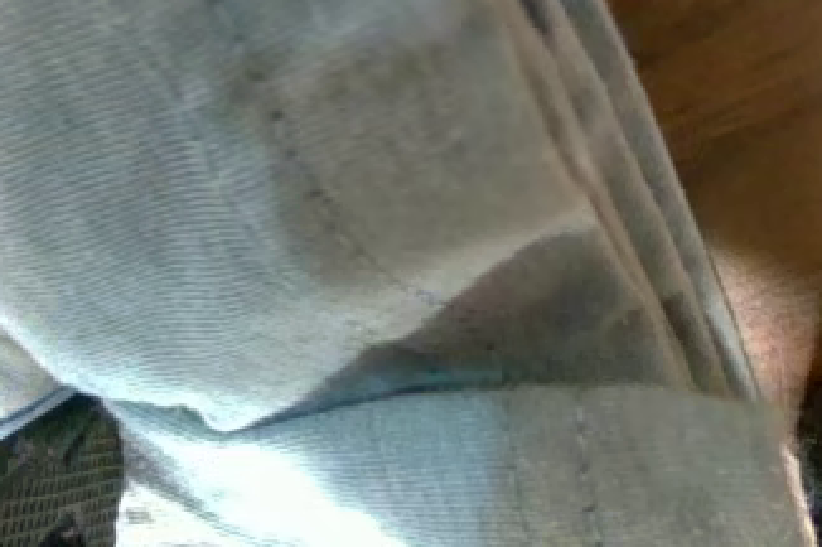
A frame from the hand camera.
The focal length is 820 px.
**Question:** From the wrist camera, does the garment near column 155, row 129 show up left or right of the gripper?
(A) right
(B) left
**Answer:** B

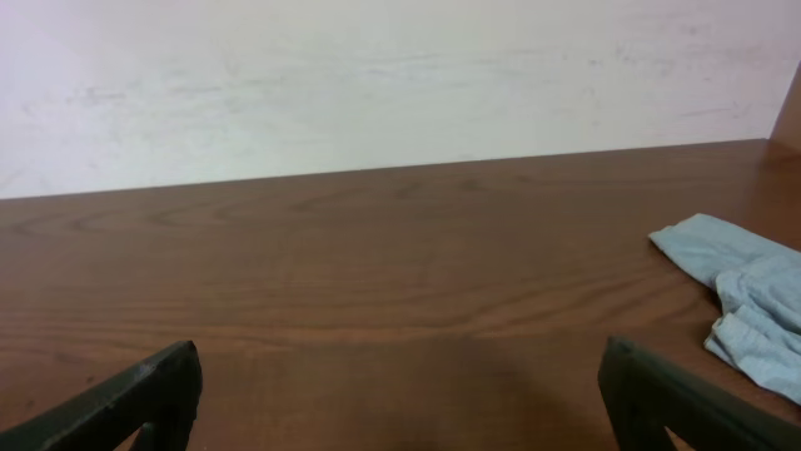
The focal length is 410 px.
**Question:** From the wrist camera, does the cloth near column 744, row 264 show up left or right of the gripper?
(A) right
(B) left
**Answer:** A

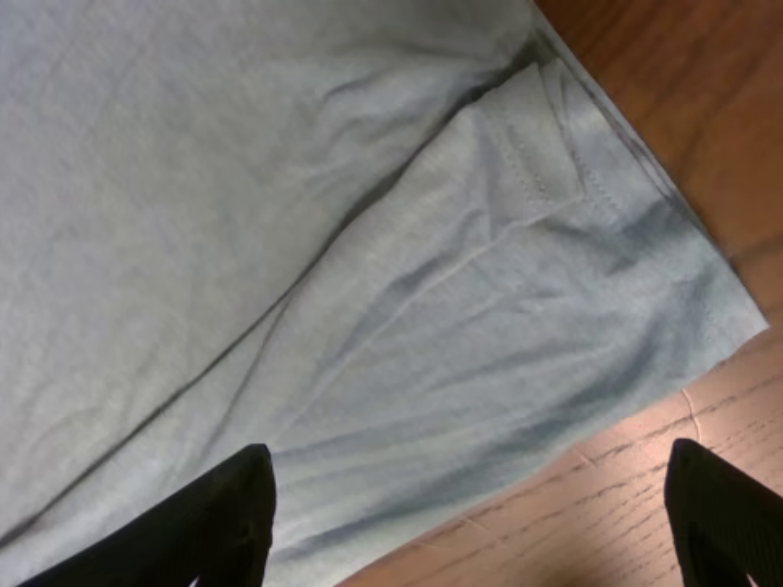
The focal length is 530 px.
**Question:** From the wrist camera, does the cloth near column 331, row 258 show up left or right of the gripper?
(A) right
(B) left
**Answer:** B

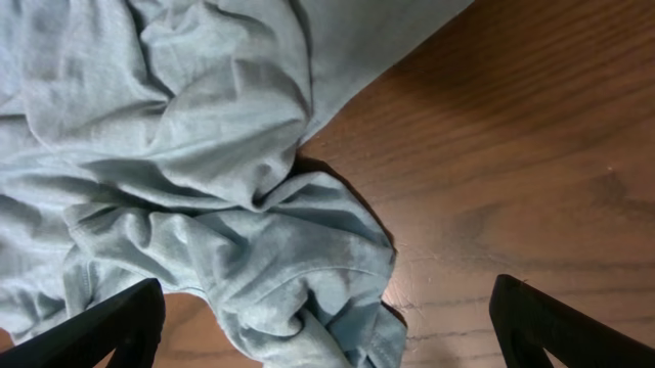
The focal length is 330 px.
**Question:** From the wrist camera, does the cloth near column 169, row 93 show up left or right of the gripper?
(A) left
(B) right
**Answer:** A

